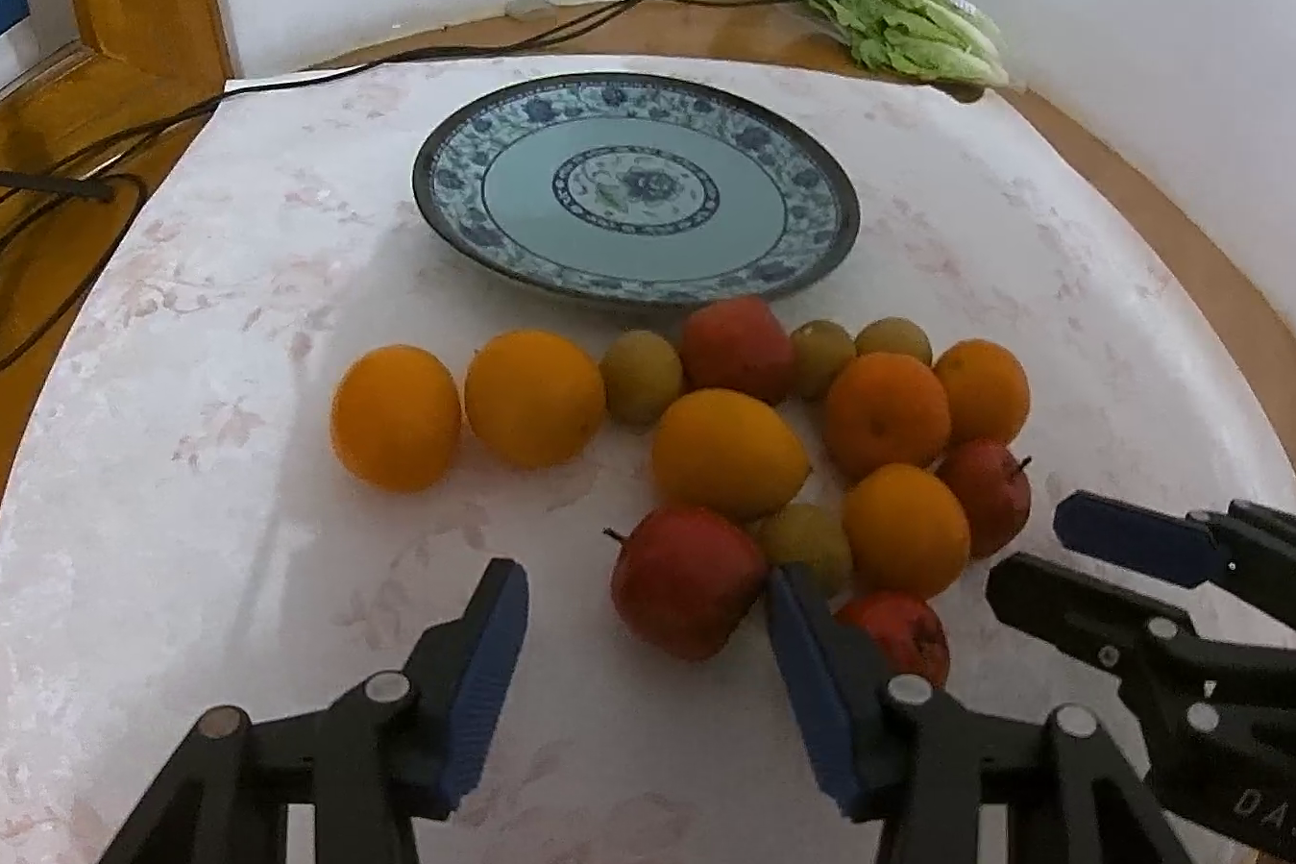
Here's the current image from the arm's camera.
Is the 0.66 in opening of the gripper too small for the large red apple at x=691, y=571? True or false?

true

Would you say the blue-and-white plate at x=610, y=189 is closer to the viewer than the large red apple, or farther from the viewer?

farther

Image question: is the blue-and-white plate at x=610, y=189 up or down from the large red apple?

up

